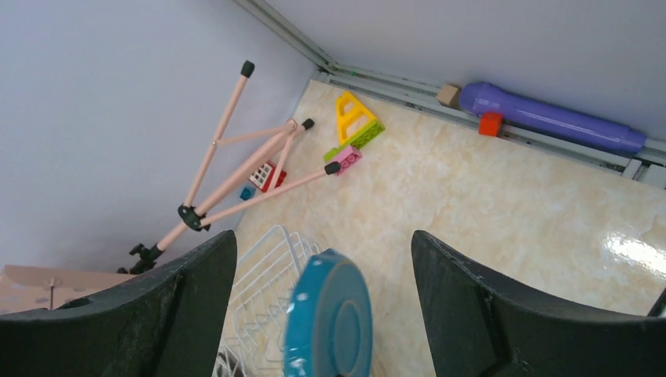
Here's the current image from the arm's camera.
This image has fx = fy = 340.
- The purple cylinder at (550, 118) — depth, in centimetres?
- Looks like 45.7 cm.
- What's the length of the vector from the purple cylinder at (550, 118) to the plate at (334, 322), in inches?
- My estimate is 15.4 in.
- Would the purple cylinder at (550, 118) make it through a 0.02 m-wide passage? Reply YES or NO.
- NO
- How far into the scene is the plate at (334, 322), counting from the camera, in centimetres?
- It's 34.1 cm away.
